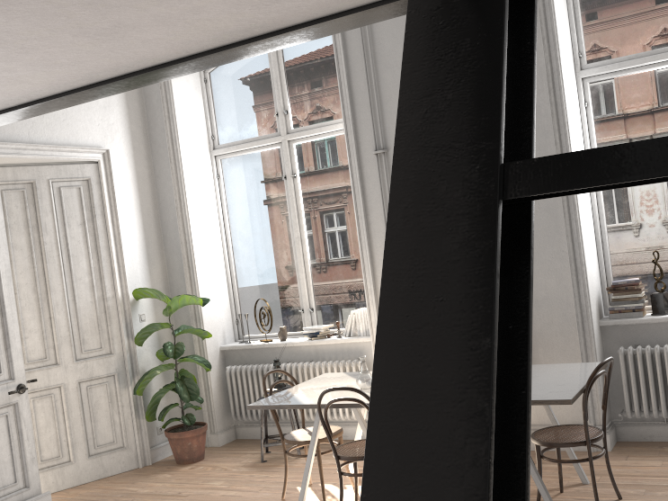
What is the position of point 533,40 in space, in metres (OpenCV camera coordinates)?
(0.16, -0.17, 0.64)

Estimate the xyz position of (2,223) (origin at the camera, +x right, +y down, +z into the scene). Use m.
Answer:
(-2.61, -0.21, 6.30)

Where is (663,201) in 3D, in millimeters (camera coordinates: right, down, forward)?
(2537, -380, 6117)

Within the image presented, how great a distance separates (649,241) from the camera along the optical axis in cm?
619

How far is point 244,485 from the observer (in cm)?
628

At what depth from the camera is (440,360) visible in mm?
481

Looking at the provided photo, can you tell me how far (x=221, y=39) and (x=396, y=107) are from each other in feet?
13.9

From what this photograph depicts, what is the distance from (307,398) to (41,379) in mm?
2698

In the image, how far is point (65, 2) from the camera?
6.42ft

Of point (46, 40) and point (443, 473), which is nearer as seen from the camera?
point (443, 473)

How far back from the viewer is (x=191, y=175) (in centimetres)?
781

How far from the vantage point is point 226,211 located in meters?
8.09

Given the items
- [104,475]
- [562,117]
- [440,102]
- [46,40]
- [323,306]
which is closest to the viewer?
[440,102]

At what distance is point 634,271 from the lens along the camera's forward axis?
6.25 meters

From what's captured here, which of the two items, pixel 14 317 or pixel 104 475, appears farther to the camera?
pixel 104 475

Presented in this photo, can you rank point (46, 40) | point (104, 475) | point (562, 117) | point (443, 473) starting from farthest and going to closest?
point (104, 475), point (562, 117), point (46, 40), point (443, 473)

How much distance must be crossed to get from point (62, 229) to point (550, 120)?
4.22 m

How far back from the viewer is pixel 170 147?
25.3ft

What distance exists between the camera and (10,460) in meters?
6.14

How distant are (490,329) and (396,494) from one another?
11cm

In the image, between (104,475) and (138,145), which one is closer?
(104,475)

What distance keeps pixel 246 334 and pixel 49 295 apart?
202cm

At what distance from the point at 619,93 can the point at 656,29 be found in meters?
0.54
